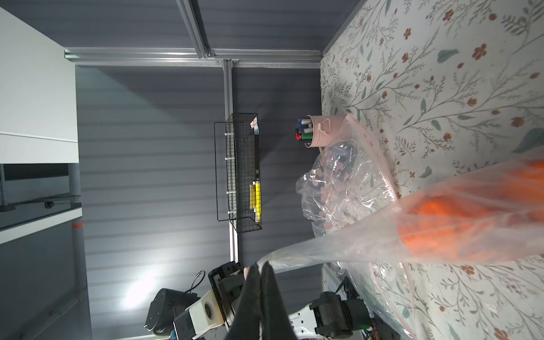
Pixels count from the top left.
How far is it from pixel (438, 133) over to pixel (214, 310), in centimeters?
44.2 cm
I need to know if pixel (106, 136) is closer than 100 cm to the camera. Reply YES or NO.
YES
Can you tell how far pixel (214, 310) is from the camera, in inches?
11.2 in
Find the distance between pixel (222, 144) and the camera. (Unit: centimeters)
75.4 cm
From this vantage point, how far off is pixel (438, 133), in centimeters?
31.3 cm
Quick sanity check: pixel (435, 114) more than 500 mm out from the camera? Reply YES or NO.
NO
